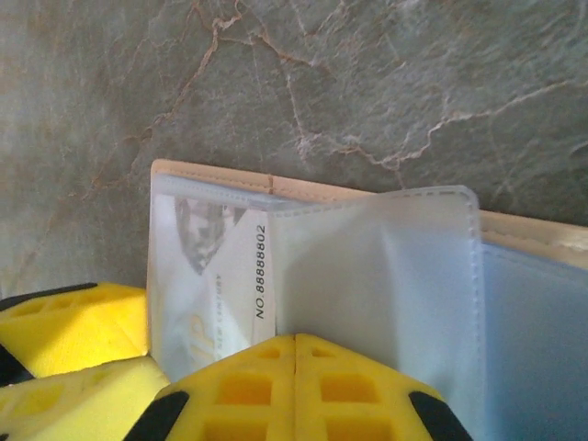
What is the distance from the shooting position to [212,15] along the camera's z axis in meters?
0.115

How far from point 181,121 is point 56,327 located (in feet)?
0.302

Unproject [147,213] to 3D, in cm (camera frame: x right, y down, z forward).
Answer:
(-6.6, -0.2, 15.7)

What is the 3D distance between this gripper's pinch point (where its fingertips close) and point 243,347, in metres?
0.018

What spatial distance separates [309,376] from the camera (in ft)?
0.228

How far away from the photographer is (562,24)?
56 millimetres

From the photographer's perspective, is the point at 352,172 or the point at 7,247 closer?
the point at 352,172

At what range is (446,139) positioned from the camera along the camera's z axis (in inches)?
2.74

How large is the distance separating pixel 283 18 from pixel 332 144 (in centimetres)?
3.8

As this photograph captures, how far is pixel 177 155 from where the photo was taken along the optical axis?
0.447 feet

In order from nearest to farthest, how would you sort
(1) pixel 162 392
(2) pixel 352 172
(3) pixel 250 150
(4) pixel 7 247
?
1. (1) pixel 162 392
2. (2) pixel 352 172
3. (3) pixel 250 150
4. (4) pixel 7 247

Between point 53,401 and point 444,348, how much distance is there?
0.313 feet

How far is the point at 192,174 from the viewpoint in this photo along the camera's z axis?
0.427 feet

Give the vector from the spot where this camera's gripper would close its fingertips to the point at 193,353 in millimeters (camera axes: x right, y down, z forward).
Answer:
(-35, 10, 25)

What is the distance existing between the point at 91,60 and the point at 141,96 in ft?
0.198

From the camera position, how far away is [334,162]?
88mm

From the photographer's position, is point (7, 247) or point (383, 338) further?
point (7, 247)

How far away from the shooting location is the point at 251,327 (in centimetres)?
9.9

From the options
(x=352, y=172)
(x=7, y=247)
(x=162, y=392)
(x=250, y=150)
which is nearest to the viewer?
(x=162, y=392)

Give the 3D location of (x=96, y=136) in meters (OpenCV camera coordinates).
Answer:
(-0.107, -0.043, 0.189)

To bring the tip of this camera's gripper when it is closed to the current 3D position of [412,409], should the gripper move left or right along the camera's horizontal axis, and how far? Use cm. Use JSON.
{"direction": "right", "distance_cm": 1.9}

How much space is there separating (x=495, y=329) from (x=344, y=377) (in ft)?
0.098

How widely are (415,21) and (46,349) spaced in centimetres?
16.4

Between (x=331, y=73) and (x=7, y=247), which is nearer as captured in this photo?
(x=331, y=73)

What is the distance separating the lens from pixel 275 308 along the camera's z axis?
0.093m

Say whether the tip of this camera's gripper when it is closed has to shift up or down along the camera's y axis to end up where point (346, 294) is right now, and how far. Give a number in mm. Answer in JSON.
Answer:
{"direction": "up", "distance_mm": 18}

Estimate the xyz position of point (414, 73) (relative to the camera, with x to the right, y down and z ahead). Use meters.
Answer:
(0.024, -0.029, 0.073)
